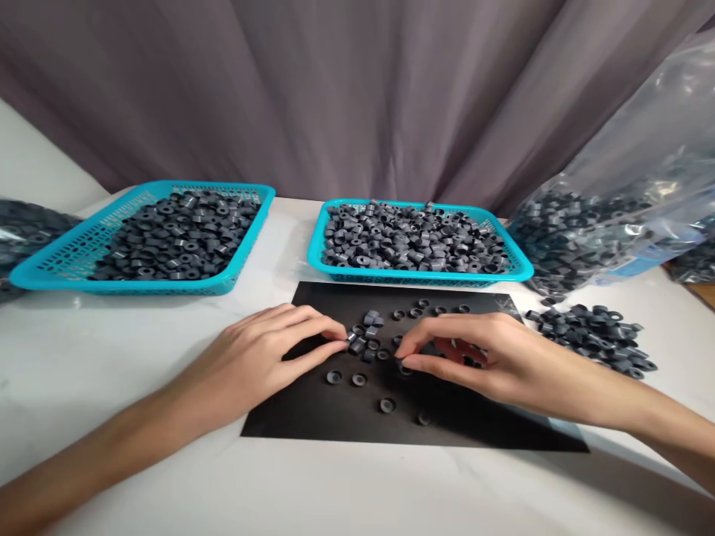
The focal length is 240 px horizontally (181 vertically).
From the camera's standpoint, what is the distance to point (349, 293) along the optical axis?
1.062 feet

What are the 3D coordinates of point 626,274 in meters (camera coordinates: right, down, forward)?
(0.377, 0.012, 0.317)

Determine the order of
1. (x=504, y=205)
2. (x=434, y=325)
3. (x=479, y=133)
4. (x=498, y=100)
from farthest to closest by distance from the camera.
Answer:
(x=504, y=205)
(x=479, y=133)
(x=498, y=100)
(x=434, y=325)

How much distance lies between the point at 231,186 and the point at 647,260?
2.065ft

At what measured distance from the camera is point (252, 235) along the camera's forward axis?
1.008 ft

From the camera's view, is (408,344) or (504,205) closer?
(408,344)

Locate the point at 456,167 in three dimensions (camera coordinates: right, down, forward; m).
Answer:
(0.167, -0.226, 0.395)

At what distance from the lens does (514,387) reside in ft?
0.465

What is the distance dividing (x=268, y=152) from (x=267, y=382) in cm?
45.0

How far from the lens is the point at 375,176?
43.2cm

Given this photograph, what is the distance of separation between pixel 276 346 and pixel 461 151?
1.433 feet

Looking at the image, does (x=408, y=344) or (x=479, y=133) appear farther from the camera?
(x=479, y=133)

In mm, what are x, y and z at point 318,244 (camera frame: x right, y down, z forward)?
(-50, -39, 309)

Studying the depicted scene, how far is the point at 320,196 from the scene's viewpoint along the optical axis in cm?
48.6

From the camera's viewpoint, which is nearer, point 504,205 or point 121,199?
point 121,199

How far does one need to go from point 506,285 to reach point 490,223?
13.4 cm

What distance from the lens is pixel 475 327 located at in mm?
154

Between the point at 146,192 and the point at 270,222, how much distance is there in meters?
0.191

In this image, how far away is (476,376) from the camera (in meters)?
0.157

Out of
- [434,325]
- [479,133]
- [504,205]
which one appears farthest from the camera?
[504,205]

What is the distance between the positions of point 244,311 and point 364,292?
152mm

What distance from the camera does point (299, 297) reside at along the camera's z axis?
0.309 metres

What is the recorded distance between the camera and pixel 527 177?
1.349 ft
